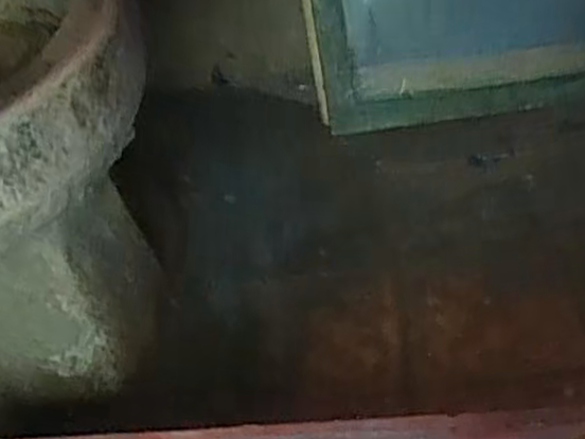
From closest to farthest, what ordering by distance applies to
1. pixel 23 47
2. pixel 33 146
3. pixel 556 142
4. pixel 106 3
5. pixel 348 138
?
1. pixel 33 146
2. pixel 106 3
3. pixel 23 47
4. pixel 556 142
5. pixel 348 138

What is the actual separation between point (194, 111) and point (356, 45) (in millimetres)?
286

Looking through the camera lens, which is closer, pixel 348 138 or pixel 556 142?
pixel 556 142

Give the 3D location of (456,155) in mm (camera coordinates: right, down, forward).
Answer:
(224, -87, 1069)

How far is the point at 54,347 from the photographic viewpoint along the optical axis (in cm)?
79.4

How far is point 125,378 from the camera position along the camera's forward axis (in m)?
0.822

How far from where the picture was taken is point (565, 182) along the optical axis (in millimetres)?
1079

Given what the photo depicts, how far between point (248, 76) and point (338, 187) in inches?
11.35

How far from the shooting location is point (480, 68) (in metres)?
1.100

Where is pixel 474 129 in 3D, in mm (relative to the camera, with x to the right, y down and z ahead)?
(252, -124, 1087)

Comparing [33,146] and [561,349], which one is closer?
[33,146]

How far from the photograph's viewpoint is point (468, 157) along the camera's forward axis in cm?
106.0

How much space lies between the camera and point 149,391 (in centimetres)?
84.8

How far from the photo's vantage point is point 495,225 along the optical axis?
1097 mm

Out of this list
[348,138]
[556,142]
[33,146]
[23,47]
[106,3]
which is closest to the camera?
[33,146]

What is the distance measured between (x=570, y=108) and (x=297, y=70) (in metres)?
0.484

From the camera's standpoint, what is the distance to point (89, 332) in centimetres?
79.3

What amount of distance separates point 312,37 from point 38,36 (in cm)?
34.3

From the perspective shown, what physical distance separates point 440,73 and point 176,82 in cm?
35.9

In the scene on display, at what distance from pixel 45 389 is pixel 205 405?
0.526ft

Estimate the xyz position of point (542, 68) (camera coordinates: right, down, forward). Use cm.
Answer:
(35.3, -21.3, 110.7)

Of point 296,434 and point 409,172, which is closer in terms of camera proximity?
point 296,434

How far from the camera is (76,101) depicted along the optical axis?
609 millimetres
